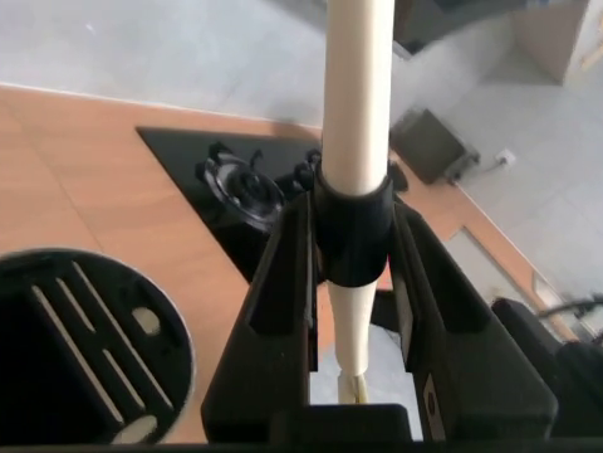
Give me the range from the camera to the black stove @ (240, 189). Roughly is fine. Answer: 0.81 m
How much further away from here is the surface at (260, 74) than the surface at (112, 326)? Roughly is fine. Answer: 0.78 m
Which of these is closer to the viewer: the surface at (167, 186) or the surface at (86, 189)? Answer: The surface at (86, 189)
